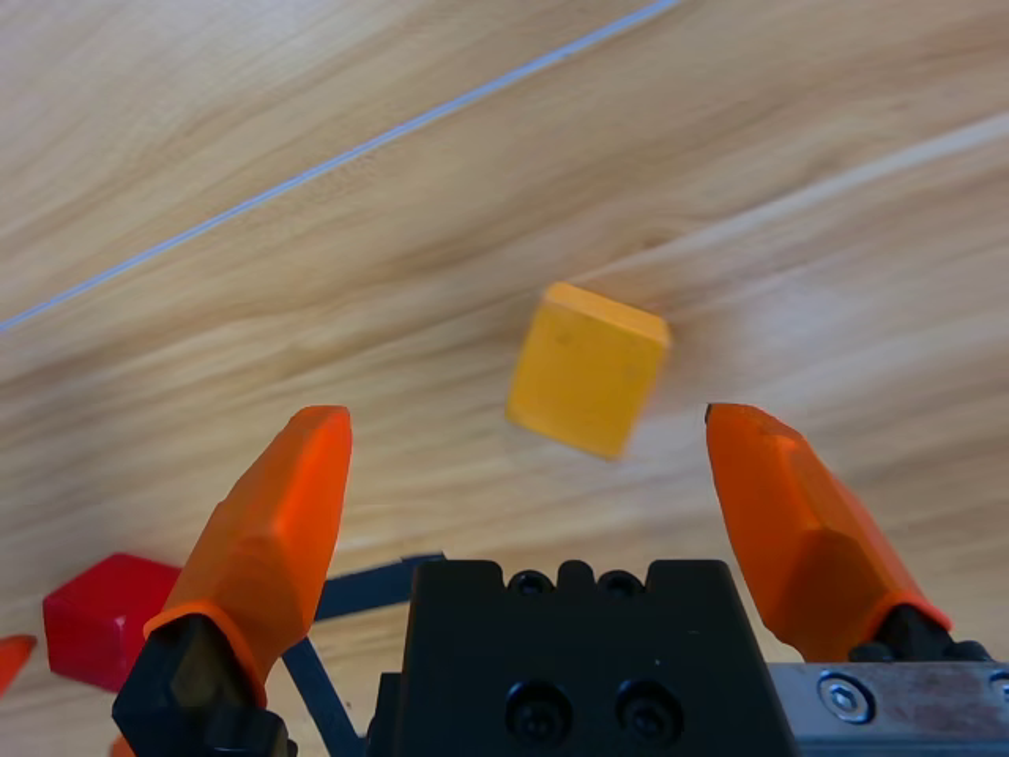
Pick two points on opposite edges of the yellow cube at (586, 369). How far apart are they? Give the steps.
Physical span ~ 3.8 cm
Opposite edges: (523, 345), (648, 394)
Apparent span = sqrt((648 - 523)**2 + (394 - 345)**2) = 134 px
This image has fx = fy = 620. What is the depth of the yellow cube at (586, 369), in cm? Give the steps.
Distance = focal length * physical span / apparent span = 620 * 3.8 / 134 = 17.6 cm
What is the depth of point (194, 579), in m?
0.090
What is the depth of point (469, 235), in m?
0.214
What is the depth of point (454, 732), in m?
0.062
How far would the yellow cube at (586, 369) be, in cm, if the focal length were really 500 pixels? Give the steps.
Distance = focal length * physical span / apparent span = 500 * 3.8 / 134 = 14.2 cm
